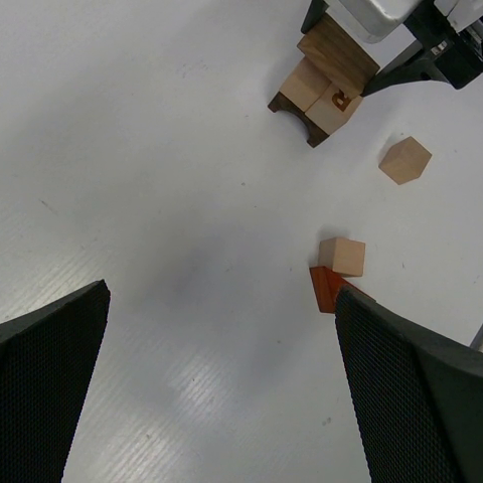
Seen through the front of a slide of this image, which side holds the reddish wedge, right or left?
right
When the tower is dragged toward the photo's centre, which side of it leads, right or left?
left
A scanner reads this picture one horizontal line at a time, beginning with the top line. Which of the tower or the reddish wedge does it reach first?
the tower
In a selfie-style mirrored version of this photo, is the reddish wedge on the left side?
yes
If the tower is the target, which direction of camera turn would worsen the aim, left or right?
left
